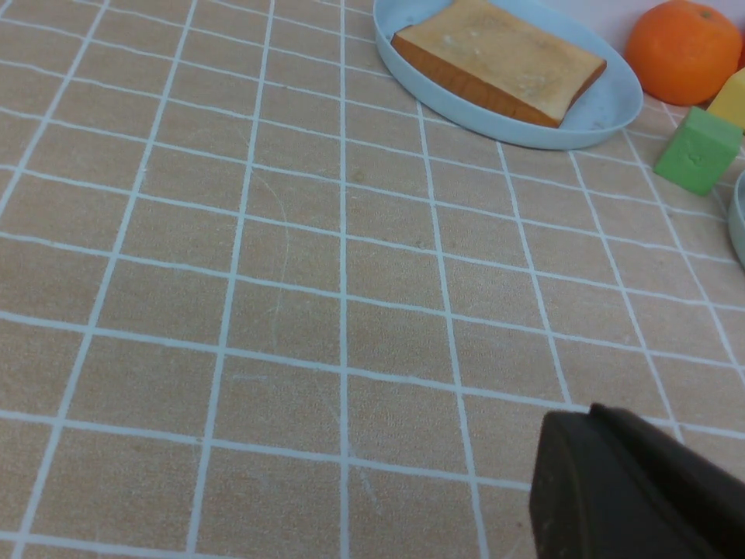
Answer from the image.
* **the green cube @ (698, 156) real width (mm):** 36
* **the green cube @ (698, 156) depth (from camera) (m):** 0.42
